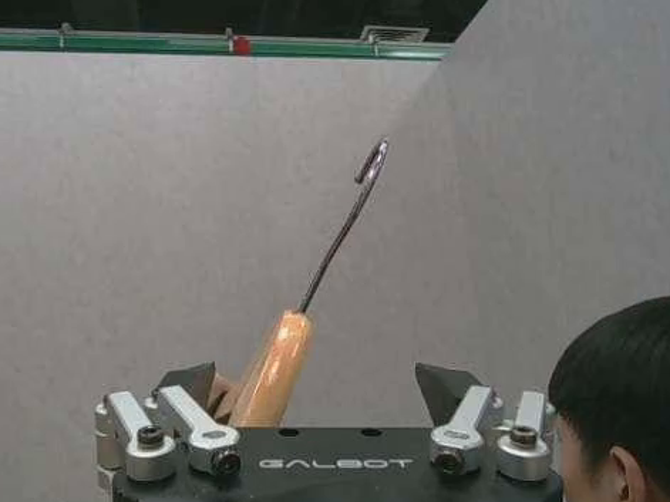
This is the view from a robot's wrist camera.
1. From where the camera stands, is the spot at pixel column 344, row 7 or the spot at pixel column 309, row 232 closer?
the spot at pixel column 309, row 232
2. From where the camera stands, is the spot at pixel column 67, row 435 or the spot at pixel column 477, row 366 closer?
the spot at pixel column 67, row 435
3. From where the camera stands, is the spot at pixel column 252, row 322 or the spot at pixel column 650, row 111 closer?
the spot at pixel column 650, row 111
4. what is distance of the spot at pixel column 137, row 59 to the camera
approximately 5.3 ft
